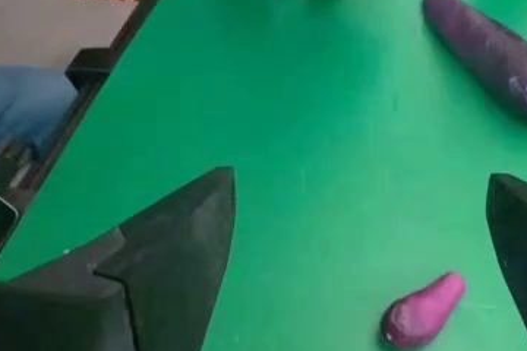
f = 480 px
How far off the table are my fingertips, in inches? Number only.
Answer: 7.1
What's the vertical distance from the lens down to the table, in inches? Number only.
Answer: 10.9
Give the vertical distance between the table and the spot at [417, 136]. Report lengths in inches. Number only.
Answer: 0.0
